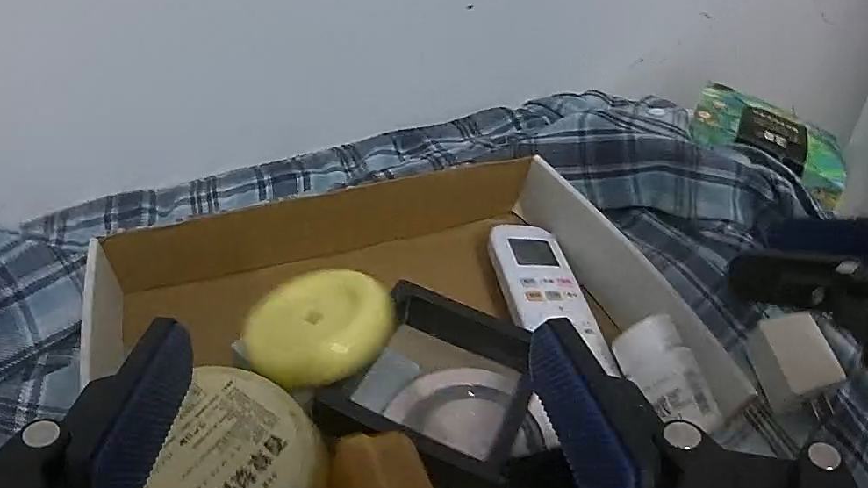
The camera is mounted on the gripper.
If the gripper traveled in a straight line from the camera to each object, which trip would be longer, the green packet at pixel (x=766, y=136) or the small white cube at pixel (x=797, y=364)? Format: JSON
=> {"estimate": "the green packet"}
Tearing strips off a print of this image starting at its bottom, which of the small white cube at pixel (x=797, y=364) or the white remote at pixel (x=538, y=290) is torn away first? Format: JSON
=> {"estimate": "the small white cube"}
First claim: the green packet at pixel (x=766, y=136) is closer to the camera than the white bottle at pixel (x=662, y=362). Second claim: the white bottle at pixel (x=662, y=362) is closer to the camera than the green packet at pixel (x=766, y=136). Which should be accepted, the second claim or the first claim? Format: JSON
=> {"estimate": "the second claim"}
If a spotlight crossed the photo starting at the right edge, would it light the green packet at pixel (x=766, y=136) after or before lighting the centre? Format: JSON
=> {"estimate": "before"}
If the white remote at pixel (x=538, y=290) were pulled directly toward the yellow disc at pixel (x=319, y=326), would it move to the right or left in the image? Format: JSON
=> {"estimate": "left"}
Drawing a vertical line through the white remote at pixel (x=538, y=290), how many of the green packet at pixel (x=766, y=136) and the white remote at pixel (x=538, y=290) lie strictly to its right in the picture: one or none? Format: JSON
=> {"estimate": "one"}
